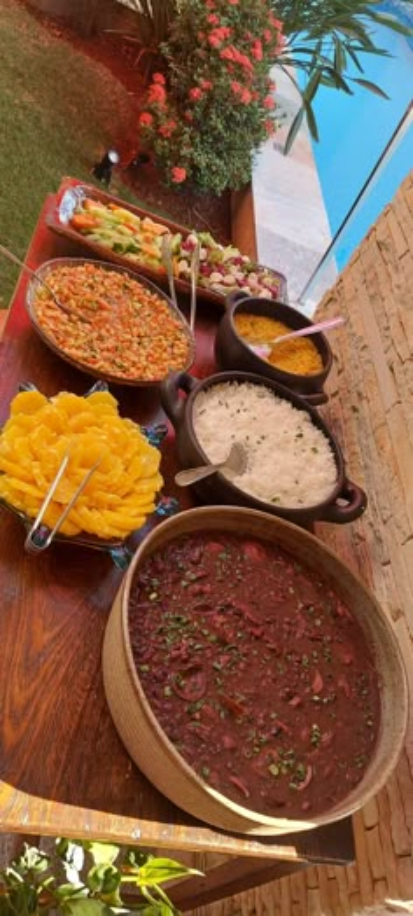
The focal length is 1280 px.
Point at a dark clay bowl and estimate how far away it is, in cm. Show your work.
Position in the image: (224, 488)
Endpoints: (161, 394), (357, 516)
Apparent span = sqrt((357 - 161)^2 + (516 - 394)^2) = 231 px
Actual span ≈ 32.7 cm
Depth = focal length * actual span / apparent span = 1280 * 32.7 / 231 = 181.2 cm
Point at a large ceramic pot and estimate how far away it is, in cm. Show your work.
Position in the image: (149, 726)
Endpoints: (240, 509), (258, 831)
Apparent span = sqrt((258 - 240)^2 + (831 - 509)^2) = 323 px
Actual span ≈ 37.7 cm
Depth = focal length * actual span / apparent span = 1280 * 37.7 / 323 = 149.4 cm
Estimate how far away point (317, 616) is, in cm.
167.6
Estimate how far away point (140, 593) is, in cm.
156.5
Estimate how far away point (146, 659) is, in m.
1.503
